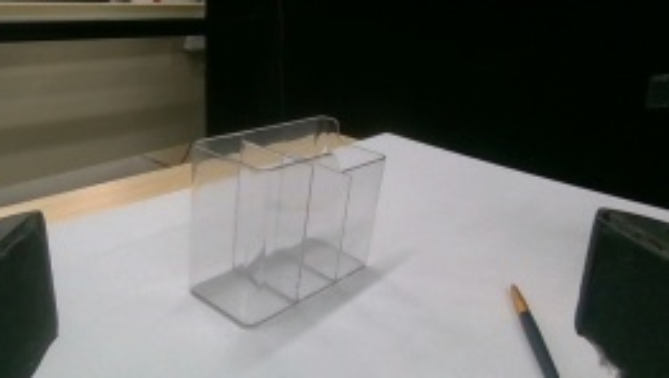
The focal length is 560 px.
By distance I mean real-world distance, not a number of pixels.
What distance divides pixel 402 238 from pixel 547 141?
0.70m

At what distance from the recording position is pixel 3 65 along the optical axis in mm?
1338

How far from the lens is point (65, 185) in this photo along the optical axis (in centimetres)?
158.2

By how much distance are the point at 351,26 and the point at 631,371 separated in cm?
132.1

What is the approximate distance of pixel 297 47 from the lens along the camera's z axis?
147.8cm

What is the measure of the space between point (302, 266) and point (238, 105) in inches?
47.34

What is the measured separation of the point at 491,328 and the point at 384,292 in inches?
2.78

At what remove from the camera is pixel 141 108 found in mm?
1748

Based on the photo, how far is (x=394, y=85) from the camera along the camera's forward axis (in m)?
1.27

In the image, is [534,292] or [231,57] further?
[231,57]

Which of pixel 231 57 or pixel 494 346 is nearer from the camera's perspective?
pixel 494 346

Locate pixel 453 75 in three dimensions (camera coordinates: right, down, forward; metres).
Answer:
(0.236, -0.231, 1.171)

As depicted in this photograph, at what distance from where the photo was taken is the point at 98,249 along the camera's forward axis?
15.07 inches

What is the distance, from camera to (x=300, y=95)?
1.51 metres

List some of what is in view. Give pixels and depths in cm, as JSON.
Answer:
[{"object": "box", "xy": [282, 215], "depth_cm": 31.1}]

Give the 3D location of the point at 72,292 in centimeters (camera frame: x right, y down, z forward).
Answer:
(-16.5, 6.5, 33.0)

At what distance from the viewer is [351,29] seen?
4.381ft

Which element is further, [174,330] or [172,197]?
[172,197]
